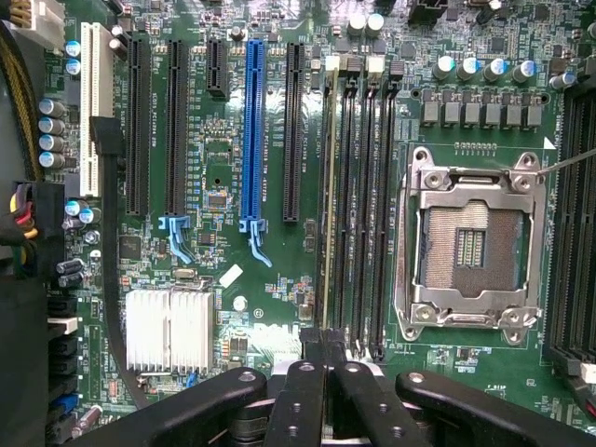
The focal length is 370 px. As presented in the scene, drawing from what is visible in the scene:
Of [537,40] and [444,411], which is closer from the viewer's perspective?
[444,411]

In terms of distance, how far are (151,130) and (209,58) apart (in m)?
0.050

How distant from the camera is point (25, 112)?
187 mm

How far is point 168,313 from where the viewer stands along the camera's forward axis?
0.639ft

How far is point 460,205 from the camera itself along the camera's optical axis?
7.46 inches

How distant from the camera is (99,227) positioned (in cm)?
20.2

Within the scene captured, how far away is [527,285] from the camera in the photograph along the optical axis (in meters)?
0.195

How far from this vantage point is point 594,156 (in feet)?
0.620

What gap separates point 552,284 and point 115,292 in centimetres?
23.7

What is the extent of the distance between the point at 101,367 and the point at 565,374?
24.9 cm

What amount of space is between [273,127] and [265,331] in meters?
0.111

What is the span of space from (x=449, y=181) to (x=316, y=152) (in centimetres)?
7.2

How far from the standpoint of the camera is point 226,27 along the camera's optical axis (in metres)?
0.193

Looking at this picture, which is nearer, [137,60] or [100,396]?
[137,60]

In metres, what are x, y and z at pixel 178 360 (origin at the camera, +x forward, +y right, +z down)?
(0.196, -0.064, 0.072)

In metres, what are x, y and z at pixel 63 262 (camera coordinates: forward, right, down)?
(0.203, -0.130, 0.019)

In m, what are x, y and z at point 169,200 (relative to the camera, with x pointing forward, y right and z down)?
(0.192, -0.067, -0.014)

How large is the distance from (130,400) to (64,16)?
0.705ft

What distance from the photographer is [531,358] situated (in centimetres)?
19.9

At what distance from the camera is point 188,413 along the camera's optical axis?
0.271 ft

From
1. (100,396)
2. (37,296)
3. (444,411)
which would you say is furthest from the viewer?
(100,396)

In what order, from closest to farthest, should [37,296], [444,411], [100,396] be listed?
[444,411] < [37,296] < [100,396]
